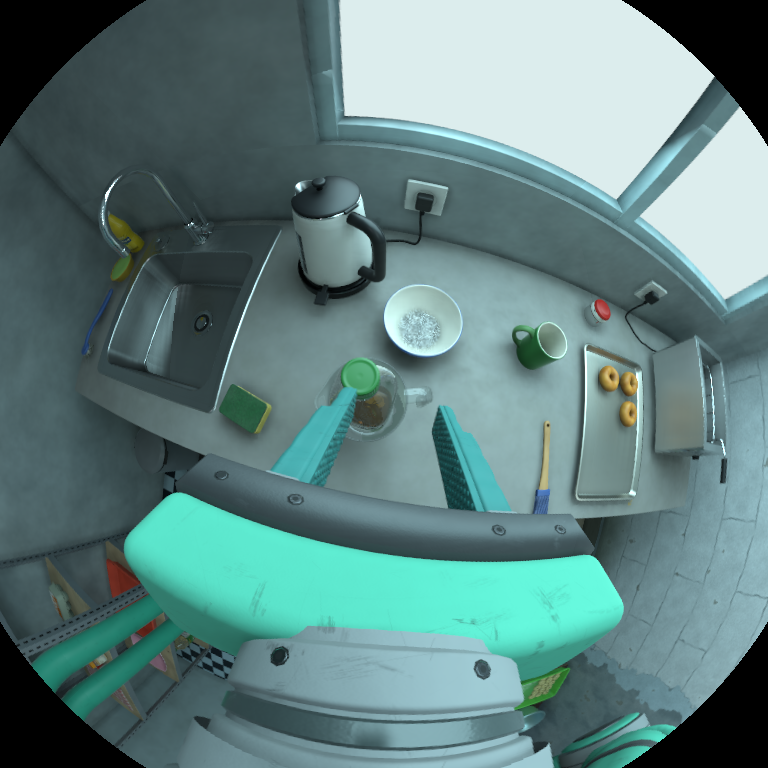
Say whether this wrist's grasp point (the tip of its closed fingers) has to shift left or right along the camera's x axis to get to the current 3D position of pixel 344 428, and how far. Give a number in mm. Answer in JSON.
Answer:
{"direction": "left", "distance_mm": 33}

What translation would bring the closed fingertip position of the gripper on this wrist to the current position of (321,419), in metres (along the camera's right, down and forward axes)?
(-0.042, -0.002, -0.066)

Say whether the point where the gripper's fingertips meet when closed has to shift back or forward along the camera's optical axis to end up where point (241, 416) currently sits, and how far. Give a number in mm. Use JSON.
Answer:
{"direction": "forward", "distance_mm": 265}

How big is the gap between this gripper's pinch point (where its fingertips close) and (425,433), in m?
0.322

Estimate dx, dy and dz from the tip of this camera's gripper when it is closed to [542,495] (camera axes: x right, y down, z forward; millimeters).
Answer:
(331, 218, 274)

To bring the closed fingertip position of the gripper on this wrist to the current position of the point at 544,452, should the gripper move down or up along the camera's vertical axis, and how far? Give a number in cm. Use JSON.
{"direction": "down", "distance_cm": 12.6}

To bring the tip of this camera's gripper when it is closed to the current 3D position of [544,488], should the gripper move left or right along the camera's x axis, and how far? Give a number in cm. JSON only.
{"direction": "right", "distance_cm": 33.6}

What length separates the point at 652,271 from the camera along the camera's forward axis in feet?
1.364

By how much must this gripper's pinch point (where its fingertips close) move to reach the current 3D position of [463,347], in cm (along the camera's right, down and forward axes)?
(15.8, -9.7, 34.4)

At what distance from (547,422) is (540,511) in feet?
0.642

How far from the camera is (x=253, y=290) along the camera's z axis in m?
0.561

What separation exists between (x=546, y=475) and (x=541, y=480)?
16 millimetres

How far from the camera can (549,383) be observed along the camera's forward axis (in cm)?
54.4

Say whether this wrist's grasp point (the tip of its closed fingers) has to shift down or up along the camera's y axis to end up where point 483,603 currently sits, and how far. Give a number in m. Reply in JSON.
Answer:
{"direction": "down", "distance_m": 0.026}

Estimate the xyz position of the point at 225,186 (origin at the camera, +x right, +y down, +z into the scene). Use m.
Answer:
(-0.401, -0.500, 0.478)

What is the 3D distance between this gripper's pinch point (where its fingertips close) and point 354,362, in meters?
0.066

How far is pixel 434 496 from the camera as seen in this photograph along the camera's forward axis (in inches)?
19.19

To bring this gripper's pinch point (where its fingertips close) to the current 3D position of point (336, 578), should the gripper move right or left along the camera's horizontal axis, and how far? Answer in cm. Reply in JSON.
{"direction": "left", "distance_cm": 1.8}

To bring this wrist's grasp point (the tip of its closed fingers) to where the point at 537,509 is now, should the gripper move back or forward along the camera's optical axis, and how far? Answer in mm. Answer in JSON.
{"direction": "forward", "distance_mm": 268}
